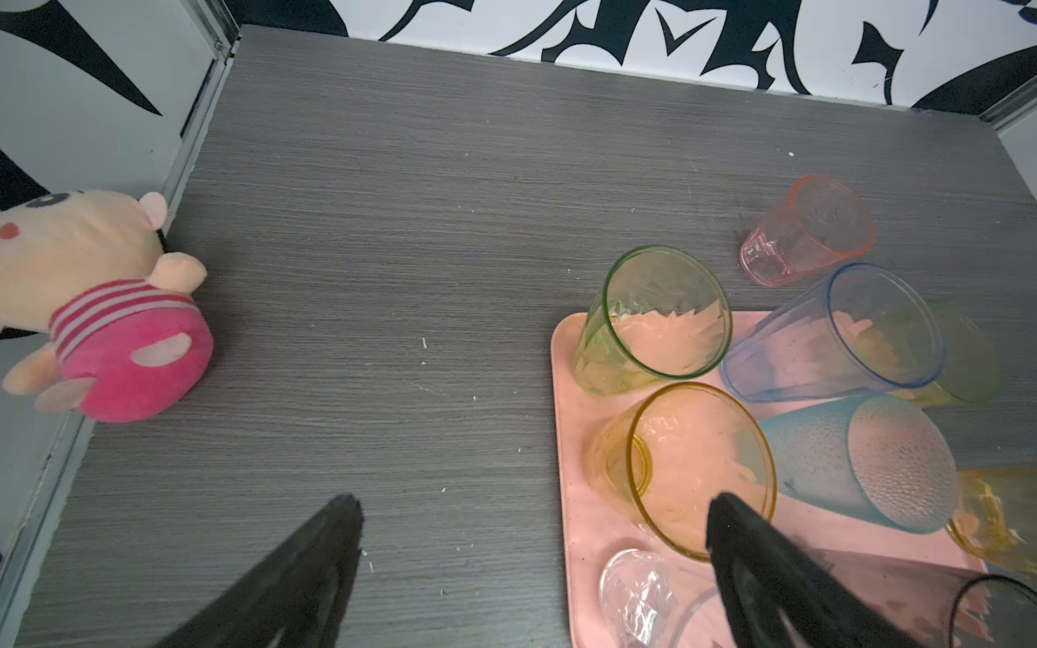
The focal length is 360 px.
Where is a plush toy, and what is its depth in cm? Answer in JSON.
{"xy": [102, 255], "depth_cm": 26.1}
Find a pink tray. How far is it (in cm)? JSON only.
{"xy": [599, 532], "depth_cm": 29.8}
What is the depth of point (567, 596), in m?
0.283
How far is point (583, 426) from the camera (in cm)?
32.6
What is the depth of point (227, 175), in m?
0.377
